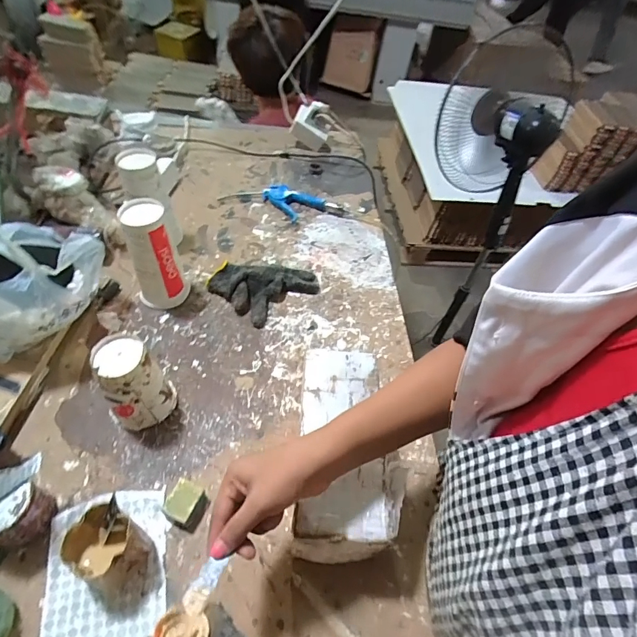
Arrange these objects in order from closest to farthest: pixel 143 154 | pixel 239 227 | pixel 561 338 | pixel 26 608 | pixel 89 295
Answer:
pixel 561 338, pixel 26 608, pixel 89 295, pixel 143 154, pixel 239 227

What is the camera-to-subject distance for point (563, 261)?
257 mm

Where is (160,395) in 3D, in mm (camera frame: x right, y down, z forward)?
(-211, 102, 541)

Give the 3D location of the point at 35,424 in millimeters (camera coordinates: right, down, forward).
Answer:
(-387, 145, 552)

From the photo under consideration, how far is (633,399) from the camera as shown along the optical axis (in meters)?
0.19

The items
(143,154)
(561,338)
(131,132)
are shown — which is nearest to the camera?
(561,338)

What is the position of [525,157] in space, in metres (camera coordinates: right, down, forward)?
(0.554, -0.430, 1.081)

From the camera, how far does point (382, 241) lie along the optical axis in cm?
81.3

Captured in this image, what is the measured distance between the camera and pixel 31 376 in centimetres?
55.7

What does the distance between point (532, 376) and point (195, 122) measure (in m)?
1.16

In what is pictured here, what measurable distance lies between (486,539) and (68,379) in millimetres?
589

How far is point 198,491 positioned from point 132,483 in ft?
0.30

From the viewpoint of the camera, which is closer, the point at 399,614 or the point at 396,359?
the point at 399,614

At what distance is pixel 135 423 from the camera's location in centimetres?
54.5

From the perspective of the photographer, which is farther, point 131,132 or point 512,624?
point 131,132

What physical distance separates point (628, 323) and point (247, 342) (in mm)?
522

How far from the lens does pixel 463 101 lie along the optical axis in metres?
1.07

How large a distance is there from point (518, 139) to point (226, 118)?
123.7 cm

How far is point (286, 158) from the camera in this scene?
1022mm

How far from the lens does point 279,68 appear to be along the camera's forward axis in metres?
1.18

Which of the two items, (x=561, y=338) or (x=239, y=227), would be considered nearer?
(x=561, y=338)

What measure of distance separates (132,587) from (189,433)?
17.9 cm

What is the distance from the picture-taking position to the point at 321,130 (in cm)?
104.6
